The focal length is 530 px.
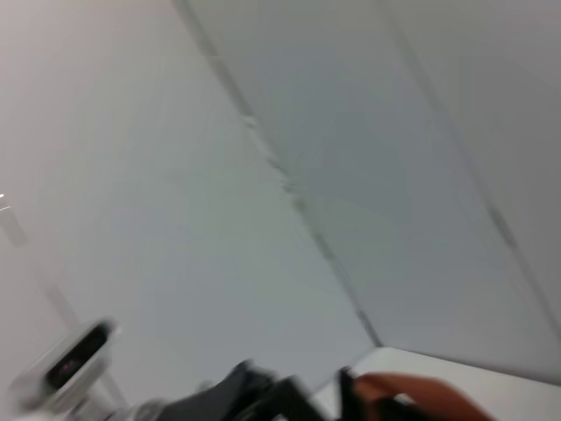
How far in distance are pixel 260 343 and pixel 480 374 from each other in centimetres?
34.6

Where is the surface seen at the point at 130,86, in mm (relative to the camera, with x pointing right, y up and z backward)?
(-242, 194, -826)

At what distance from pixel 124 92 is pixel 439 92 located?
1.646 feet

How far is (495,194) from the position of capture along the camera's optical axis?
1.742ft

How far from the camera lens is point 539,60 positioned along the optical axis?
16.63 inches

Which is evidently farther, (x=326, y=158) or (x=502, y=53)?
(x=326, y=158)

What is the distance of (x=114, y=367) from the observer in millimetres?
786

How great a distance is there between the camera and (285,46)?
71.6cm

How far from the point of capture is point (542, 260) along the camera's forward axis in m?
0.523

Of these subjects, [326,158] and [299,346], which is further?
[299,346]

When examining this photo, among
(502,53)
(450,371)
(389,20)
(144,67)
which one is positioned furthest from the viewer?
(144,67)

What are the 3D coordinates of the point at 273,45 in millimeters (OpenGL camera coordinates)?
(-17, 230, -736)

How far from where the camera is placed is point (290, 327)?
891 millimetres

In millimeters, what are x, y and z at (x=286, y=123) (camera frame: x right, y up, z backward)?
(0, 136, -812)

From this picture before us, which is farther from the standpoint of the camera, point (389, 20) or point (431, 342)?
point (431, 342)

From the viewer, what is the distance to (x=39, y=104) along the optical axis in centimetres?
77.6

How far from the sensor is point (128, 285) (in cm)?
80.1

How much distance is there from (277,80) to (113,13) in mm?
283

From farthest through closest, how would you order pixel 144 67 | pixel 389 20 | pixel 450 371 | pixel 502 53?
pixel 144 67
pixel 450 371
pixel 389 20
pixel 502 53

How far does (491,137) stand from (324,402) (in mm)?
528

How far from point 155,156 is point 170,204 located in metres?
0.079

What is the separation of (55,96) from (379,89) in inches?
18.92

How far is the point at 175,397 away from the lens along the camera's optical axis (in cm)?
81.3
